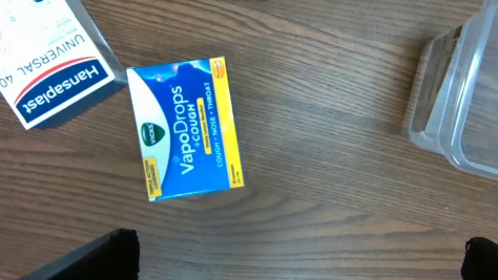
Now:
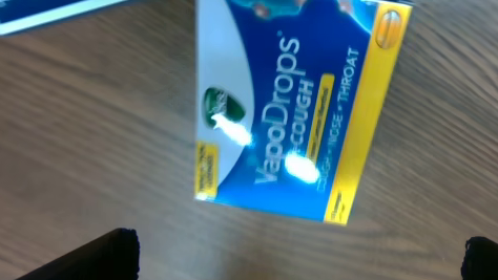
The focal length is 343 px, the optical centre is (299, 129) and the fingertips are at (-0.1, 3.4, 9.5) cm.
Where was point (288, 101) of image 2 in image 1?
[185, 117]
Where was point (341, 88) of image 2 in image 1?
[208, 102]
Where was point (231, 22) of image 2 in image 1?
[146, 87]
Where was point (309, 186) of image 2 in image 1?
[212, 164]
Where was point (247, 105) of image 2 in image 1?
[164, 126]
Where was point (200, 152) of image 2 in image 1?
[146, 164]
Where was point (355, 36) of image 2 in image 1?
[205, 76]
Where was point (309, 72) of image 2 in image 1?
[190, 100]
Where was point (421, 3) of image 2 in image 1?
[237, 61]
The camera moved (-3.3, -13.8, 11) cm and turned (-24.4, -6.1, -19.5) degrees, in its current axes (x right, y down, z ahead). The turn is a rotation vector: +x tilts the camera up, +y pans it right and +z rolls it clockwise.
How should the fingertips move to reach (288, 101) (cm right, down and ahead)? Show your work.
Match in image 1: (185, 117)
Lens distortion: small
With the camera's turn undone = (185, 117) rotated by (24.4, 6.1, 19.5) degrees = (250, -73)
Parallax in y = -73 - 101 = -174 px
Pixels from centre = -73 - 129 = -202 px
Depth = (focal length × move down - pixels from centre × move ahead) / parallax = (343 × (-13.8) - (-202) × 11) / (-174) = (-4733.4 - (-2222)) / (-174) = -2511.4 / (-174) = 14.4 cm
Right of the camera = (x - centre x) × depth / focal length = (288 - 299) × 14.4 / 343 = -0.5 cm
Down from the camera = (y - centre y) × depth / focal length = (101 - 129) × 14.4 / 343 = -1.2 cm
From the fingertips = (right, down, depth) - fingertips = (-0.5, -1.2, 14.4) - (-0.1, 3.4, 9.5) = (-0.4, -4.6, 4.9) cm
Between the fingers? no
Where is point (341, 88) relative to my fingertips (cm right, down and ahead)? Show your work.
Match in image 1: (208, 102)
Lens distortion: small
With the camera's turn undone = (208, 102) rotated by (24.4, 6.1, 19.5) degrees = (278, -83)
Parallax in y = -83 - 88 = -171 px
Pixels from centre = -83 - 129 = -212 px
Depth = (focal length × move down - pixels from centre × move ahead) / parallax = (343 × (-13.8) - (-212) × 11) / (-171) = (-4733.4 - (-2332)) / (-171) = -2401.4 / (-171) = 14.0 cm
Right of the camera = (x - centre x) × depth / focal length = (341 - 299) × 14.0 / 343 = 1.7 cm
Down from the camera = (y - centre y) × depth / focal length = (88 - 129) × 14.0 / 343 = -1.7 cm
From the fingertips = (right, down, depth) - fingertips = (1.7, -1.7, 14.0) - (-0.1, 3.4, 9.5) = (1.8, -5.1, 4.5) cm
Between the fingers? no
